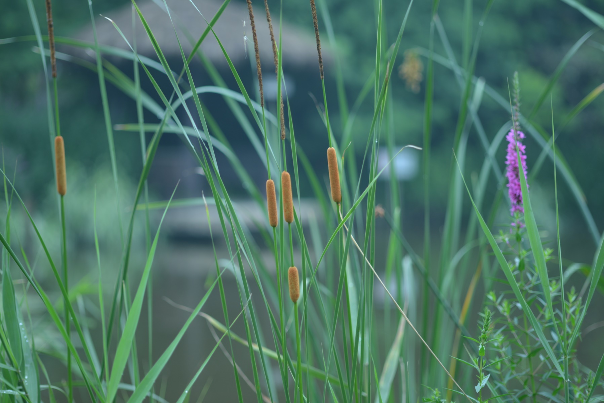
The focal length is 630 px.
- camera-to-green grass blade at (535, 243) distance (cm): 104.6
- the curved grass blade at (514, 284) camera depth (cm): 102.4
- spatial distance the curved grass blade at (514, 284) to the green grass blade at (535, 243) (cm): 8.2
